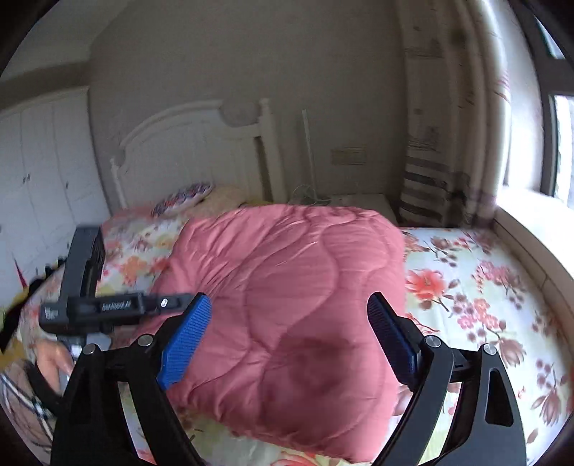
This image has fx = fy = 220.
The point at [343, 137] lies at roughly 1028 millimeters from the camera.
The point at [361, 288] has a depth from the camera of 179 millimeters.
Measured from the camera, the closer of the point at [287, 155] and the point at [268, 265] is the point at [268, 265].
From the camera's viewpoint, the closer of the point at [402, 347] and the point at [216, 97] is the point at [402, 347].
The estimated depth of the point at [157, 156] from the camera is 1314 millimeters.
